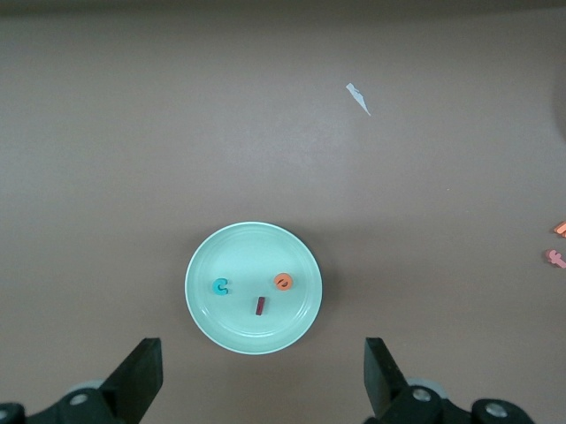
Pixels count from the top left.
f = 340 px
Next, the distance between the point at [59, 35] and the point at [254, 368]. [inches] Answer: About 22.4 inches, straight-line.
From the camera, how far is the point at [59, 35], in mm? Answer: Somewhere near 487 millimeters.
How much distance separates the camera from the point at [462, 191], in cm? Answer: 49.9 centimeters from the camera.
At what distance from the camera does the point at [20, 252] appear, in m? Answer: 0.519 meters.
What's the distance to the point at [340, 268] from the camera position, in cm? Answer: I'd say 51.4 centimeters.
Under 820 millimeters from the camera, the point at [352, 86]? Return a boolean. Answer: True
